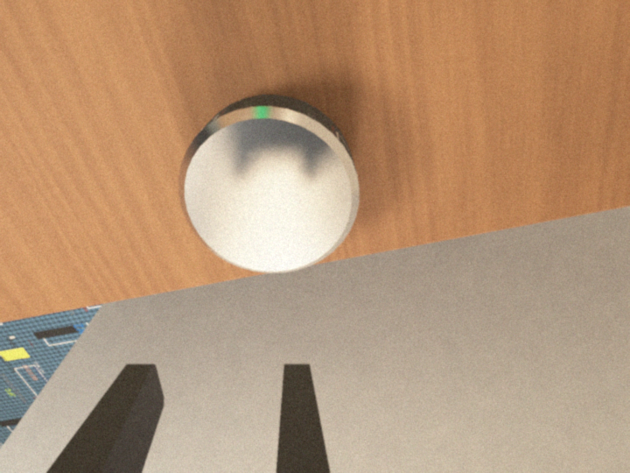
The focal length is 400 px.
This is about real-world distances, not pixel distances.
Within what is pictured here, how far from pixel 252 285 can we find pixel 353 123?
1.741ft

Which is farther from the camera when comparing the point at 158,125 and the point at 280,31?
the point at 158,125

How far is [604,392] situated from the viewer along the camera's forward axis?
0.401 metres

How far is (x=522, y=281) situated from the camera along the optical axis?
0.562m

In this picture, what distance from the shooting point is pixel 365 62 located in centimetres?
19.1

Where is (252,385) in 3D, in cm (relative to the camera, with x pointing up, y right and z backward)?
(-18.7, -7.8, -50.6)

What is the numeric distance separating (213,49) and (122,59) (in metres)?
0.043

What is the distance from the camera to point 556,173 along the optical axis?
21.9cm

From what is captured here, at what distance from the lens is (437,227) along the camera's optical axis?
23.4 centimetres

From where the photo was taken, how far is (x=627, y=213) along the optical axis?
645 mm

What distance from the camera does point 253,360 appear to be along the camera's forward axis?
544 mm

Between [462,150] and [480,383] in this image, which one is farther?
[480,383]

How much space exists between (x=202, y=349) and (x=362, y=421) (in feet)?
0.867

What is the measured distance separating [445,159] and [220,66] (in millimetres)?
123

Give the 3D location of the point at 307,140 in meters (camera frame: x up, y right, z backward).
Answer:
(0.041, -0.003, -0.173)

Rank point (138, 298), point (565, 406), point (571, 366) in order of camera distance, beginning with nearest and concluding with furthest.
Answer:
1. point (565, 406)
2. point (571, 366)
3. point (138, 298)

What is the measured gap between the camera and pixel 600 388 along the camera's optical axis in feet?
1.331
